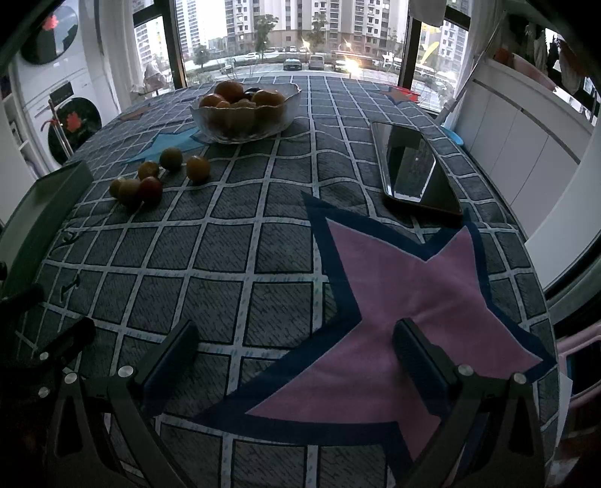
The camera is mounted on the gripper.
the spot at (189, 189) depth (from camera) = 181 millimeters
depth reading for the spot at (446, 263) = 131 millimeters
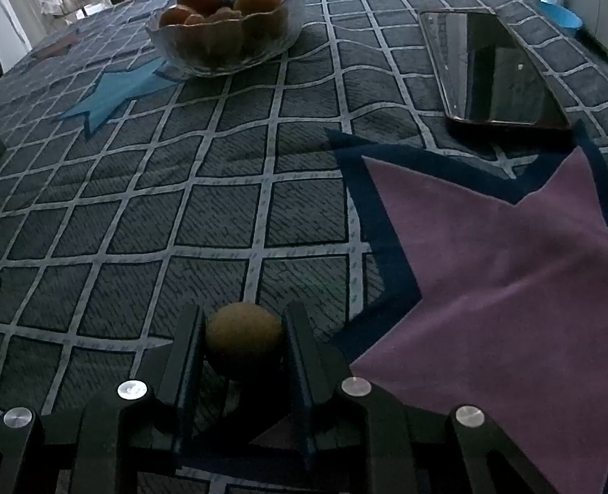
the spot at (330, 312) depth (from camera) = 134 millimeters
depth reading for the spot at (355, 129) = 191 millimeters
